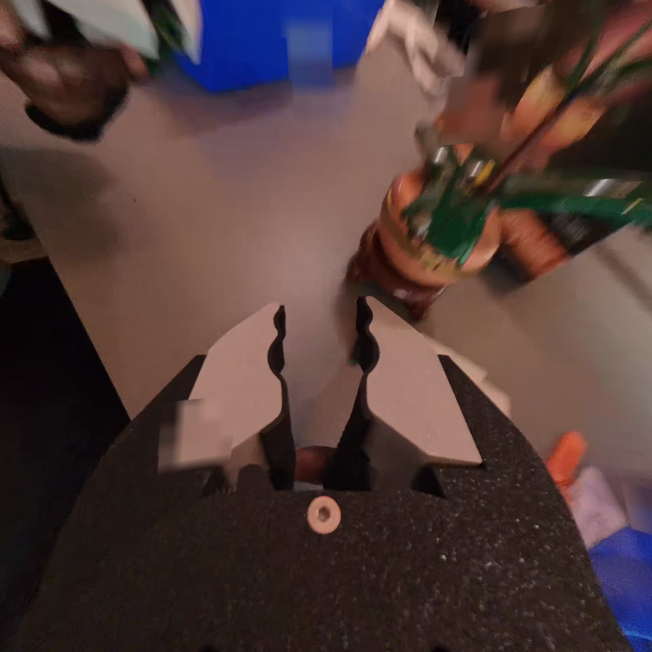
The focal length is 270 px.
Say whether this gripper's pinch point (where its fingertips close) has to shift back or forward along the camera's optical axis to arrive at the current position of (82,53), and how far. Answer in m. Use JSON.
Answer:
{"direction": "back", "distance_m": 0.027}

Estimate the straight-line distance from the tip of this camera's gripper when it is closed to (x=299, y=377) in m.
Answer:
0.052

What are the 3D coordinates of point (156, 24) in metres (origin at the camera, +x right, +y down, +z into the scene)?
(-0.049, -0.087, 0.079)

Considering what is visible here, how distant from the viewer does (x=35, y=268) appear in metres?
0.253

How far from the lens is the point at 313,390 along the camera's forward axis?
16.9cm

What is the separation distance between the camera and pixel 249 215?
21.1 cm

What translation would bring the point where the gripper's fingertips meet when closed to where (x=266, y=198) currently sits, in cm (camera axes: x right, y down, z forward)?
(-4.7, -9.4, 8.1)

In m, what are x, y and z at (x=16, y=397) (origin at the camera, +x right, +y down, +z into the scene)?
(-0.201, 0.046, 0.178)

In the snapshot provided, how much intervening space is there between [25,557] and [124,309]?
158 mm

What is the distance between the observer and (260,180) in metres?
0.231

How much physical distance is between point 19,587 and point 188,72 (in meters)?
0.399

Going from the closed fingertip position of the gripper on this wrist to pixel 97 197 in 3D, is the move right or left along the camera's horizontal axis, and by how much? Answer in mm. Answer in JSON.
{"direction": "left", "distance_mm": 145}

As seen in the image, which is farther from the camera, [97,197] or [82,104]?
[97,197]

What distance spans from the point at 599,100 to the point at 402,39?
1.507 ft

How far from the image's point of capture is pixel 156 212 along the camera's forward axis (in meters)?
0.185

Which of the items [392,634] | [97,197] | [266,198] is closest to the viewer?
[392,634]

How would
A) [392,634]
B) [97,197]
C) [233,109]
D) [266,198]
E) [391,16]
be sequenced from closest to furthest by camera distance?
[392,634], [97,197], [266,198], [233,109], [391,16]

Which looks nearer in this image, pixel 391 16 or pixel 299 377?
pixel 299 377

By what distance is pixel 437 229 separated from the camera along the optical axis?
0.110 metres

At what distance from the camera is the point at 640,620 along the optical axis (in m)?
0.109

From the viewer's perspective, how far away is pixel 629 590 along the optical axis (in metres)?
0.130

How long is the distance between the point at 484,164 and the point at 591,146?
152mm

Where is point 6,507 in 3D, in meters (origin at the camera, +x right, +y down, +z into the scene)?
(-0.181, 0.103, 0.155)

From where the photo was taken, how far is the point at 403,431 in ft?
0.222

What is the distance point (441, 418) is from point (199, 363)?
7.4 cm

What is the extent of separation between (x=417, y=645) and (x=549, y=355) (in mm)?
302

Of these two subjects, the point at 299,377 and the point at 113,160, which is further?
the point at 113,160
